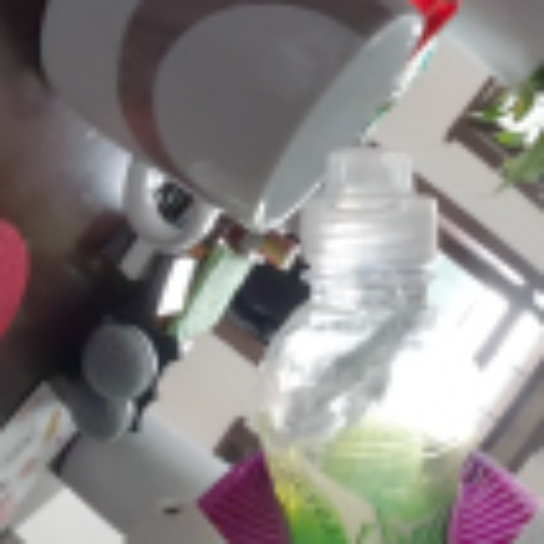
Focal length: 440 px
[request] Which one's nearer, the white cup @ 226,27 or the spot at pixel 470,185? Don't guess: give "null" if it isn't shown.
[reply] Of the white cup @ 226,27 and the spot at pixel 470,185, the camera is closer to the white cup @ 226,27.
